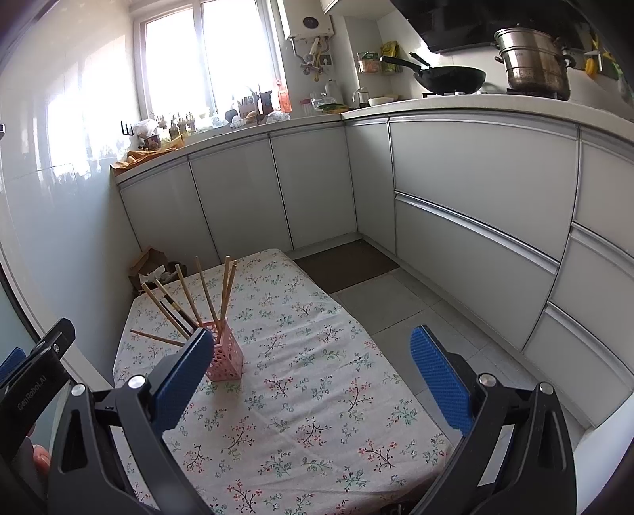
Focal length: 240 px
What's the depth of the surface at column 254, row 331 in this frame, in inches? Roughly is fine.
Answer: 21 inches.
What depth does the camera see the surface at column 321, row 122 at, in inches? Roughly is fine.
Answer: 43 inches.
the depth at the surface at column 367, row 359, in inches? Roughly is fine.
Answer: 16 inches.
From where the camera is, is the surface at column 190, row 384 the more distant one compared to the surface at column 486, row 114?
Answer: Nope.
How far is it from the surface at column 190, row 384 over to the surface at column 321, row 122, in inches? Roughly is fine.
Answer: 49 inches.
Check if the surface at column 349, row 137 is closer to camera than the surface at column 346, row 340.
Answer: Nope.
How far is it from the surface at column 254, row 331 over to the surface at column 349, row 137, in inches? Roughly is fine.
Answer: 41 inches.
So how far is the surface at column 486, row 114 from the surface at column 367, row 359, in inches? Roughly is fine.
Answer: 26 inches.
